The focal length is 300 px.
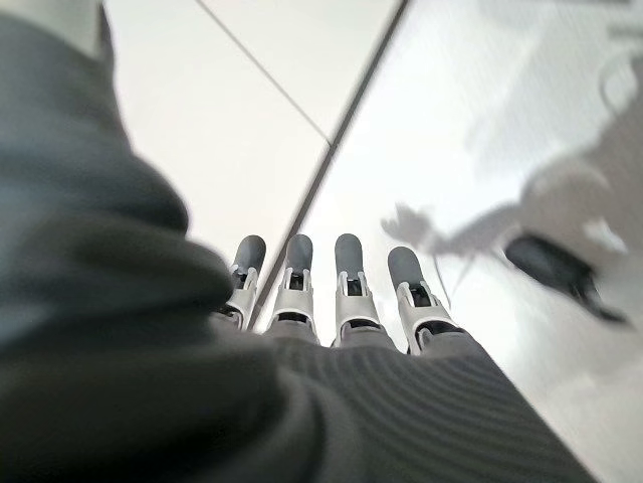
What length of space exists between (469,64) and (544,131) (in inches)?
6.89

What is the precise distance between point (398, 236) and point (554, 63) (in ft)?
1.238

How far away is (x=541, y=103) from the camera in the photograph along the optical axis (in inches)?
19.14

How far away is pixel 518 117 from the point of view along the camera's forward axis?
1.629 ft

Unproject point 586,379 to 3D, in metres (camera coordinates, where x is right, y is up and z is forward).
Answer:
(0.427, -0.199, 0.428)

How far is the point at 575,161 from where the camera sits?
1.513ft

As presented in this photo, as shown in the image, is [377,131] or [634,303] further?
[377,131]

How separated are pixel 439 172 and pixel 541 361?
1.124ft

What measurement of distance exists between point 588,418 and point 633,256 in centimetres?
24.5

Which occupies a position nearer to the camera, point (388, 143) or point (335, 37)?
point (335, 37)

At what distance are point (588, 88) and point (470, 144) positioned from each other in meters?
0.187

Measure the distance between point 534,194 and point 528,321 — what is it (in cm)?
20.3

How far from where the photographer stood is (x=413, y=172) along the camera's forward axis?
0.558 m

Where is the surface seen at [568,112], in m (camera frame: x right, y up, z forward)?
(0.438, 0.212, 0.470)

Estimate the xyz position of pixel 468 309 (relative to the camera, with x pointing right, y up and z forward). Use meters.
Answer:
(0.292, -0.110, 0.503)

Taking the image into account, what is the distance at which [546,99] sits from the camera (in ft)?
1.586

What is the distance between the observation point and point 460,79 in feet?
1.768

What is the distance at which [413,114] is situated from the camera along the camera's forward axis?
0.568 meters

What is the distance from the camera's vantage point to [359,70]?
19.41 inches

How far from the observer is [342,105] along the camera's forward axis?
0.502 m

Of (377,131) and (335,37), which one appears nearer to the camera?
(335,37)
